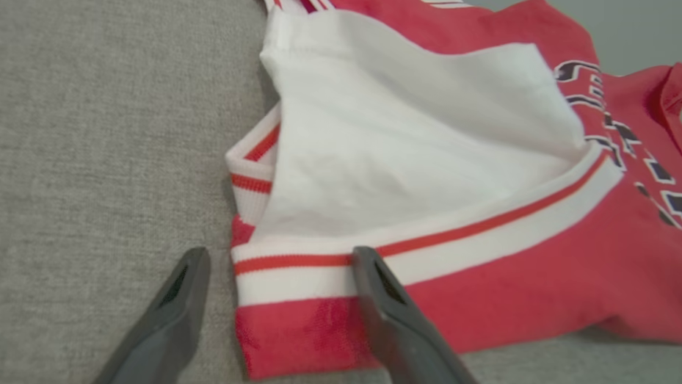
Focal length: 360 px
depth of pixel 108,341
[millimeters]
72 millimeters.

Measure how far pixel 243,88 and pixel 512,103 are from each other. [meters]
About 0.11 meters apart.

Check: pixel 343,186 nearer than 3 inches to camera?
no

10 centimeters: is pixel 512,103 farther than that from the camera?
yes

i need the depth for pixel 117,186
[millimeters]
Depth: 95 millimeters.

